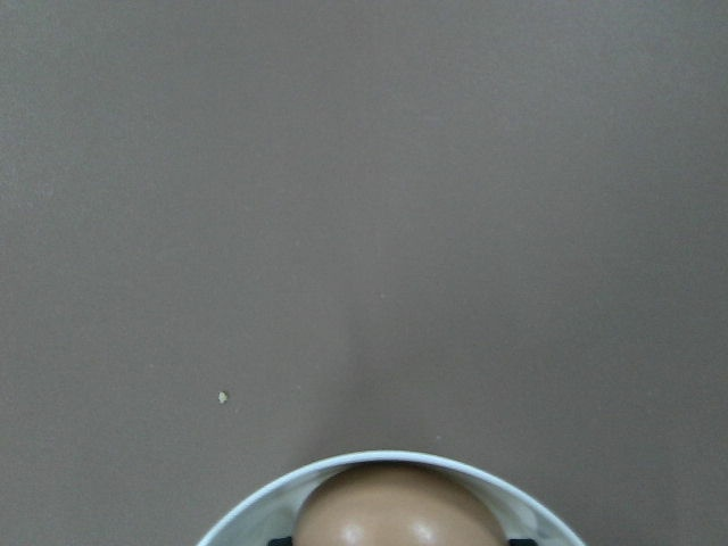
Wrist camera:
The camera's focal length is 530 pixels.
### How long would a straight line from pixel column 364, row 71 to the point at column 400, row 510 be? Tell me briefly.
Somewhere around 141 millimetres.

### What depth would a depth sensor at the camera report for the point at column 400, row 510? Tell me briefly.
It's about 143 millimetres away.

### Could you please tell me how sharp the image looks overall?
The image looks rather soft and slightly grainy.

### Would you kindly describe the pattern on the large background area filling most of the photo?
Plain, with no distinct pattern

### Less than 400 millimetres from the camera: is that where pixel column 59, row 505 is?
yep

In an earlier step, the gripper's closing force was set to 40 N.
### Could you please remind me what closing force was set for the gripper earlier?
The gripper's closing force was set to 40 N.

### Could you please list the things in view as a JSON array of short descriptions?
["grey-brown surface", "white curved rim of a round container", "smooth rounded tan-brown object", "small pale speck", "small dark parts at the bottom edge"]

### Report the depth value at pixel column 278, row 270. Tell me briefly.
The depth is 178 millimetres.

